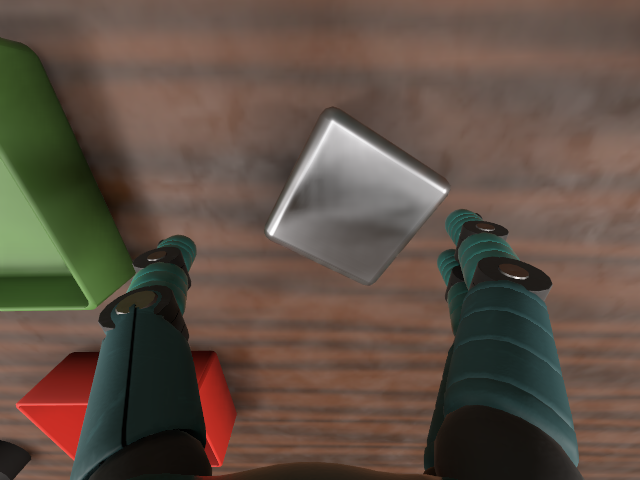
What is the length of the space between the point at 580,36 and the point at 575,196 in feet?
0.371

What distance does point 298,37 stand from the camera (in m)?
0.149

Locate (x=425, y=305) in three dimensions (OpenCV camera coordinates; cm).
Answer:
(11.1, 6.9, 25.0)

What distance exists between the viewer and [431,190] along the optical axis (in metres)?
0.138

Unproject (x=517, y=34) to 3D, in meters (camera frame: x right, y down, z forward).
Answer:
(0.123, -0.128, 0.148)

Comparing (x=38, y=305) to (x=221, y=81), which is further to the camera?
(x=38, y=305)

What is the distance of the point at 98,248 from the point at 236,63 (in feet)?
0.582

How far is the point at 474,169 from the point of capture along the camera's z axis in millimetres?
186

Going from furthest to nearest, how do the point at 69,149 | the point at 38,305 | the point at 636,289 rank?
the point at 636,289 → the point at 38,305 → the point at 69,149

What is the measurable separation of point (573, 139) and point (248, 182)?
24.7cm

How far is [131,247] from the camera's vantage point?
0.220 metres

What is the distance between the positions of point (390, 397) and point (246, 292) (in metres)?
0.251

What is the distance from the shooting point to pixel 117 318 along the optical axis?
0.070 meters

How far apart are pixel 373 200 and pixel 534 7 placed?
5.95 inches

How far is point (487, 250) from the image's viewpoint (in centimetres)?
8.2

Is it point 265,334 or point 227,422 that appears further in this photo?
point 227,422

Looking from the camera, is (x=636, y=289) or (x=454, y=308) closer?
(x=454, y=308)

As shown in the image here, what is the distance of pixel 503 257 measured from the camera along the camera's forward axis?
0.076 meters

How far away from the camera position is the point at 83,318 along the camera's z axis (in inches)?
10.33

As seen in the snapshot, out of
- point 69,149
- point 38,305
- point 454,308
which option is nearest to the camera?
point 454,308

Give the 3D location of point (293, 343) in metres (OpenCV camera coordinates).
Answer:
(-0.031, 0.121, 0.278)

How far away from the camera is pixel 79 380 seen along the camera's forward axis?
0.254m

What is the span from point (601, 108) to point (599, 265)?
148 mm
